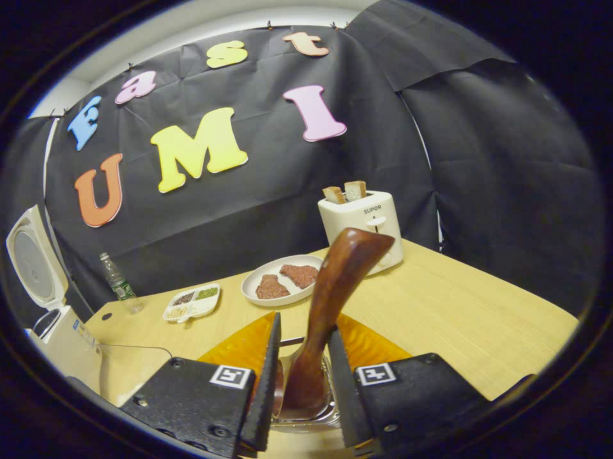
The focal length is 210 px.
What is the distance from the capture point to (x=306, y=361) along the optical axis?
10.2 cm

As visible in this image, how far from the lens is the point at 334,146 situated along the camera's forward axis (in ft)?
2.269

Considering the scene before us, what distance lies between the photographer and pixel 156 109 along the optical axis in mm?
536

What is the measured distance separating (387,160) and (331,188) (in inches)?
18.02

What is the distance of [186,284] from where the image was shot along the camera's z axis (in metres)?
0.642

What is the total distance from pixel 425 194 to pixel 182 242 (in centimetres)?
100.7

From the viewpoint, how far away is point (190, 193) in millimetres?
625

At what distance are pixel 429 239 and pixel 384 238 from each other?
929mm

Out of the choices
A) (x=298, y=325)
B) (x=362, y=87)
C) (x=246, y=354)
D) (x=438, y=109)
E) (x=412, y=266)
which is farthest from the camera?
(x=362, y=87)

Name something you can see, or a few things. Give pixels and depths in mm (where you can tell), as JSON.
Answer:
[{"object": "toaster", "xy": [364, 223], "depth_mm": 347}, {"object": "wire chopstick holder", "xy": [306, 417]}, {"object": "small divided dish", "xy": [191, 303], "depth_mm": 417}, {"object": "cooker", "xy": [64, 331]}]

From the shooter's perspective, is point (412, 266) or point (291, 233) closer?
point (412, 266)

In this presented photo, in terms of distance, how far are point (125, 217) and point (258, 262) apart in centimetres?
58.7

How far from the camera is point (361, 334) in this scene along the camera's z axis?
0.102 m

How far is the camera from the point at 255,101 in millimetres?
628

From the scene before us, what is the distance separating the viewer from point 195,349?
254mm

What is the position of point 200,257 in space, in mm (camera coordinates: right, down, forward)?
(-372, 113, 646)

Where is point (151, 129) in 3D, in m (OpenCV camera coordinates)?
(-0.628, -0.478, 0.552)

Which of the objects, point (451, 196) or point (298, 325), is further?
point (451, 196)
